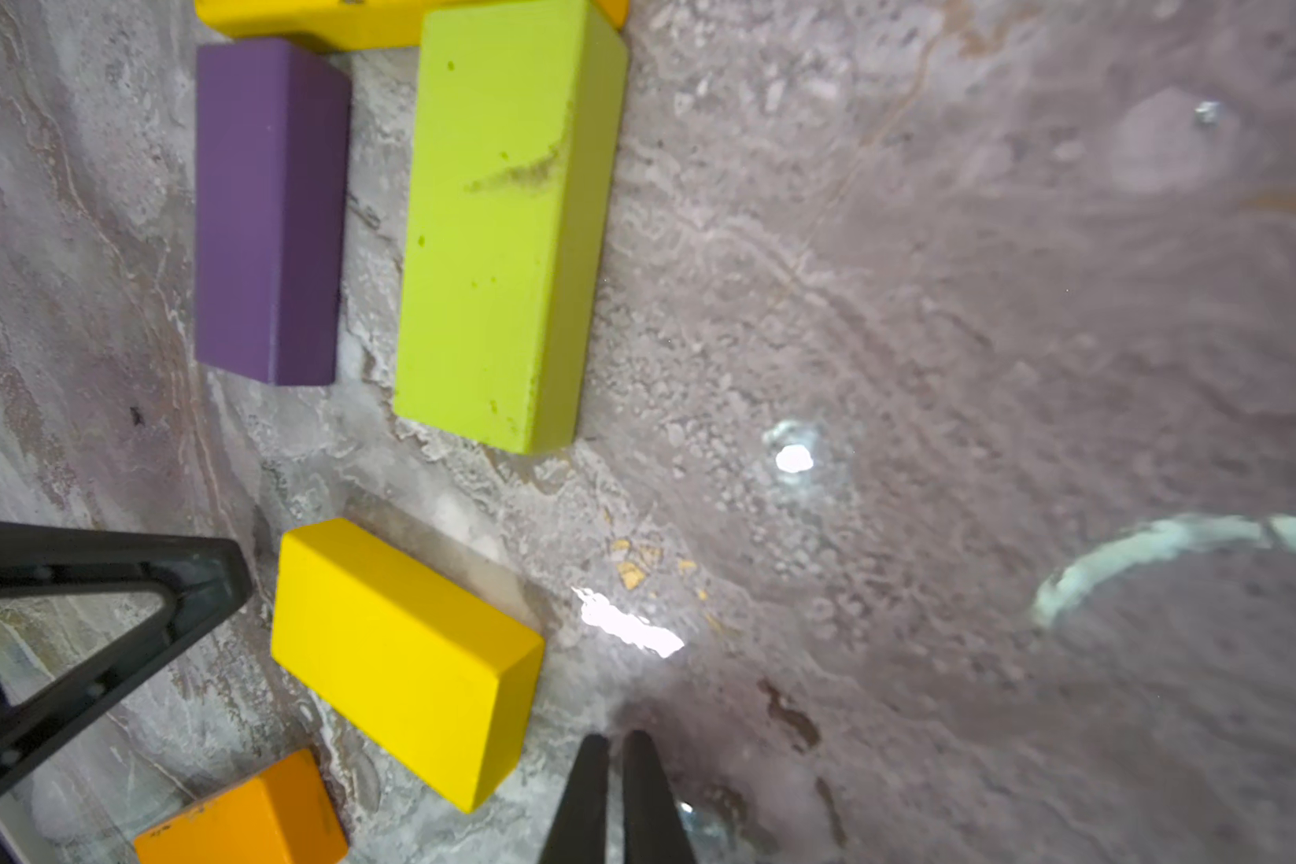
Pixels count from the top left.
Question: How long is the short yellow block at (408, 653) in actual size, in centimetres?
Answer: 6.2 centimetres

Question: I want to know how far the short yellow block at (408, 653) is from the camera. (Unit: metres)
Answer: 0.100 metres

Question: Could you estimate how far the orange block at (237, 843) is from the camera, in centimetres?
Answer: 13.9 centimetres

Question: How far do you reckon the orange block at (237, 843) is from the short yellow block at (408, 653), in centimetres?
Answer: 9.4 centimetres

